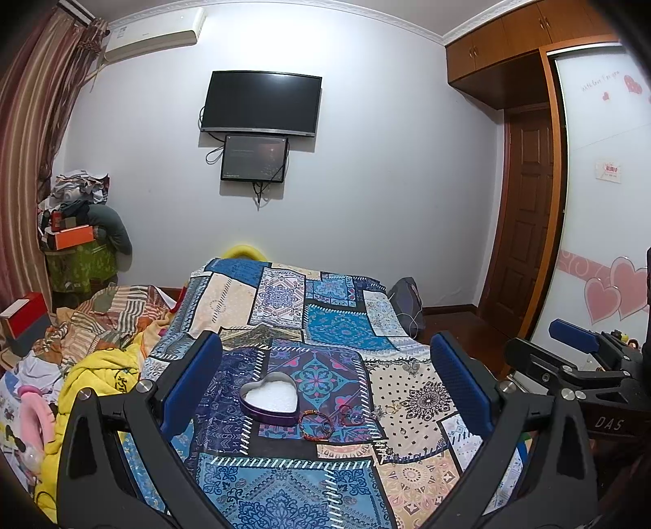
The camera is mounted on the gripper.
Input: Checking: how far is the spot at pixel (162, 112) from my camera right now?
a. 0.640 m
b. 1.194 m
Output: b. 1.194 m
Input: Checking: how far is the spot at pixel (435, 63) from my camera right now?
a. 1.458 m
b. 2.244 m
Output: a. 1.458 m
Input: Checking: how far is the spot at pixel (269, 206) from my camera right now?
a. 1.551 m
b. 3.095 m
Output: a. 1.551 m
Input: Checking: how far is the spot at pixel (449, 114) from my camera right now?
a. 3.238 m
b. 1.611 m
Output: b. 1.611 m
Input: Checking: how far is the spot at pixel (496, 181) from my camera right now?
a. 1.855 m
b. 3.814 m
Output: a. 1.855 m
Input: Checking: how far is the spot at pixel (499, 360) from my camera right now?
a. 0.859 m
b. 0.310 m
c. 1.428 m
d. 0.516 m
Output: c. 1.428 m
